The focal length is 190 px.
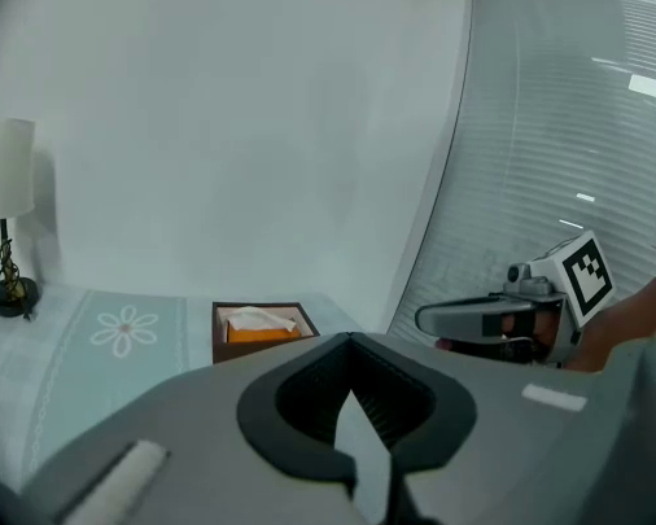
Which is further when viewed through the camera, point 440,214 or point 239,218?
point 239,218

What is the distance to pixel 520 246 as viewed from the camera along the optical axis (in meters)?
0.30

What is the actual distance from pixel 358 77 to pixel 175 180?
25.13 inches

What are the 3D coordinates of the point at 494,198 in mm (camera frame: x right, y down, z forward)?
(381, -141, 339)

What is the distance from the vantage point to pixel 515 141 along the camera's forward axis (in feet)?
0.93

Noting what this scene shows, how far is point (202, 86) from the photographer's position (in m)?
0.31

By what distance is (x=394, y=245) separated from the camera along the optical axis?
0.54 metres

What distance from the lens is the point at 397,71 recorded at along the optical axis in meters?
0.50

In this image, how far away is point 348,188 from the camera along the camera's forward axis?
65.5 centimetres

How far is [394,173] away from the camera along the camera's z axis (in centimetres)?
53.6

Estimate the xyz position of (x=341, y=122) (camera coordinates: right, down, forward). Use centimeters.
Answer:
(3.3, -45.1, 53.8)

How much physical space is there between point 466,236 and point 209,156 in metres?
0.65

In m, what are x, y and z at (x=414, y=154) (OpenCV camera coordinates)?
(0.248, -0.315, 0.484)

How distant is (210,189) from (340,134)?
0.42m

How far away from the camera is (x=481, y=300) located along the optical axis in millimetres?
174

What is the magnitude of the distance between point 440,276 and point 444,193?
0.22 meters

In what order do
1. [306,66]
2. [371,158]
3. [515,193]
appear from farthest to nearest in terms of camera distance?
[371,158], [306,66], [515,193]

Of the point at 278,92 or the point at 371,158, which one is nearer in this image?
the point at 278,92

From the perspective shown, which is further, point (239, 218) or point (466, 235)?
point (239, 218)

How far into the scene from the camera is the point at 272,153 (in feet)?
1.56

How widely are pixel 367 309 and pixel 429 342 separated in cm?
21.4

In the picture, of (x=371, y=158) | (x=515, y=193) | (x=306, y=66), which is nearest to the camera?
(x=515, y=193)

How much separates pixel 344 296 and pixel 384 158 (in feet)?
1.61
